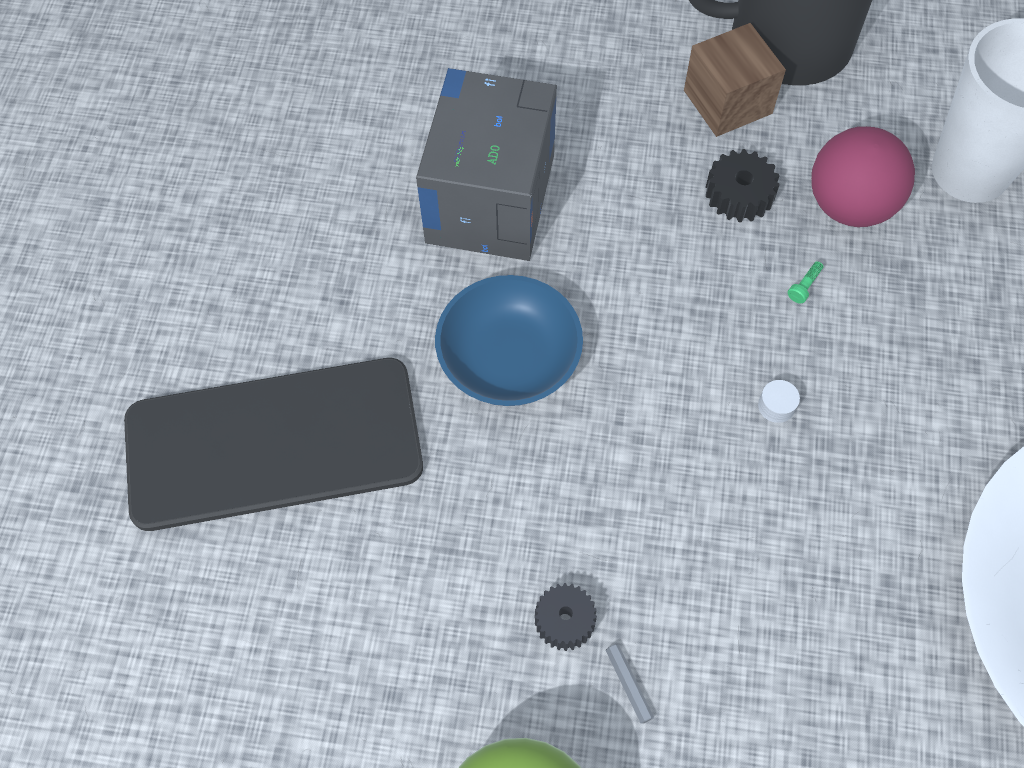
How far from the camera would you say the cap seen at <778, 401> is?
(A) 138.1 cm
(B) 205.8 cm
(C) 92.7 cm
(D) 62.2 cm
D
Report the depth value at the cup seen at <984, 119>.
(A) 62.4 cm
(B) 20.6 cm
(C) 35.8 cm
A
Give an estimate of the distance between the cup seen at <984, 119> and the cap seen at <778, 401>.
(A) 47.6 cm
(B) 29.9 cm
(C) 18.7 cm
C
Is point <271, 477> out past 30 cm from the camera?
(A) No
(B) Yes
B
